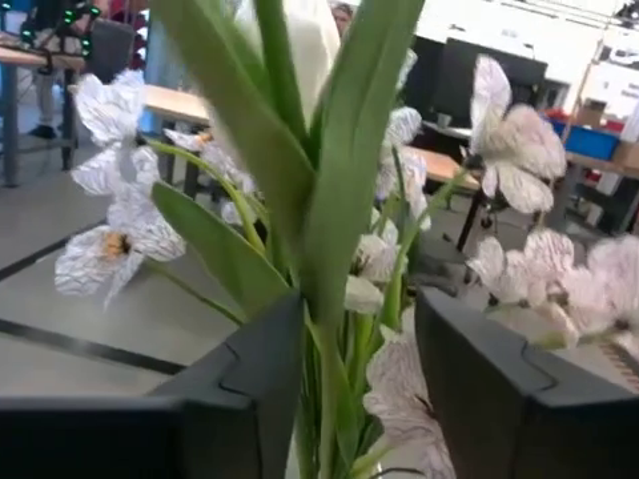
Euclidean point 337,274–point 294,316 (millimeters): 26
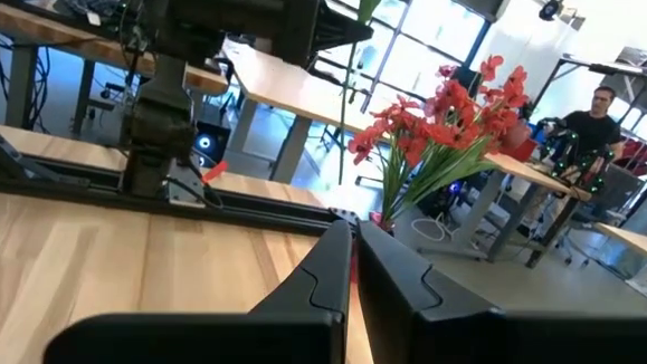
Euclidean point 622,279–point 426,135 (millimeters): 4836
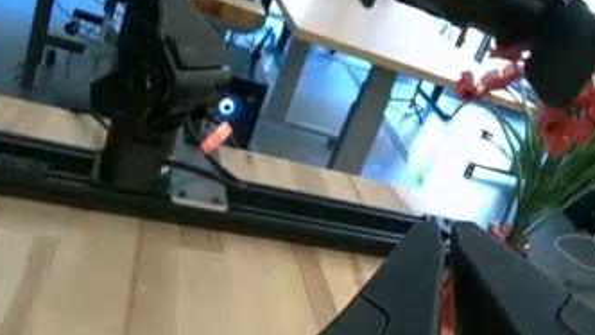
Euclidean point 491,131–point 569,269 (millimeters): 1897
